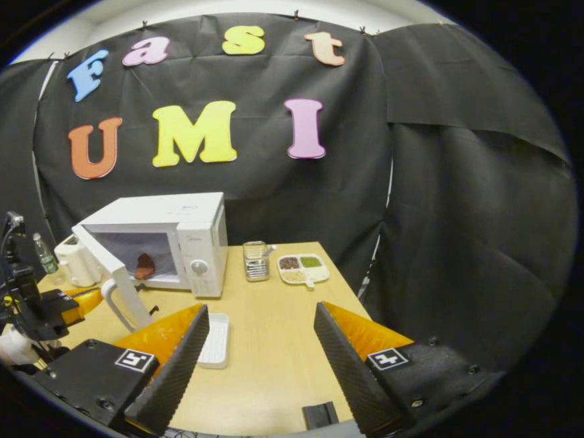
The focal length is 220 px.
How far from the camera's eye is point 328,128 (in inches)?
32.84

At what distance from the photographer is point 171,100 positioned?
2.199ft

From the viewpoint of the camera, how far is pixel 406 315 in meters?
0.872

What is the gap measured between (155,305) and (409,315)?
3.553 feet

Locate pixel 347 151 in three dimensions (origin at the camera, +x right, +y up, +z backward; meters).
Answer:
(0.252, 0.333, -0.887)

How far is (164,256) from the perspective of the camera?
631mm

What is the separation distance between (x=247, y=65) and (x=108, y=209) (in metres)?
0.866

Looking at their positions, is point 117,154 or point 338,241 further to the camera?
point 338,241

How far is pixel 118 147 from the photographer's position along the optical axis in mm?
639

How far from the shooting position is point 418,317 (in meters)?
0.797

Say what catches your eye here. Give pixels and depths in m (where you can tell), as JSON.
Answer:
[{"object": "microwave", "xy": [189, 229], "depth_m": 0.424}, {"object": "slanting door", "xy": [113, 281]}, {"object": "divided plate", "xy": [303, 267], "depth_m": 0.697}, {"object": "metal utensil holder", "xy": [257, 261], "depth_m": 0.636}, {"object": "reddish-brown food", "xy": [145, 266], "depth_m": 0.547}]

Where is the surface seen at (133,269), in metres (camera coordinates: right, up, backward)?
(-0.501, -0.184, -0.530)

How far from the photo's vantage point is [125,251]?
0.592 m

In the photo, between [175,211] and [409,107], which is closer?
[175,211]

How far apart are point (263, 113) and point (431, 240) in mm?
913

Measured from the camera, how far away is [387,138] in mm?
883

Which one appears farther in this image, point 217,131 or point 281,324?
point 217,131

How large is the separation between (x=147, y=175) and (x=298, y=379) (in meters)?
0.948
